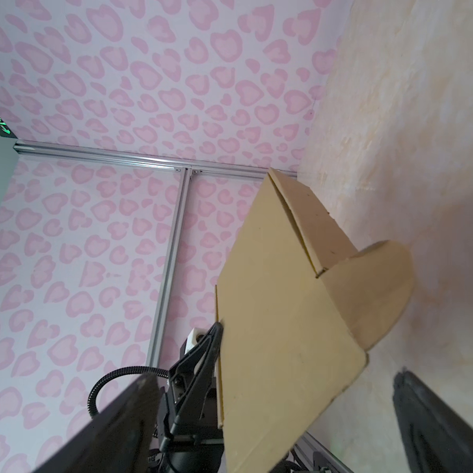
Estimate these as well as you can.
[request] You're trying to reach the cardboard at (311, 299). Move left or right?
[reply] right
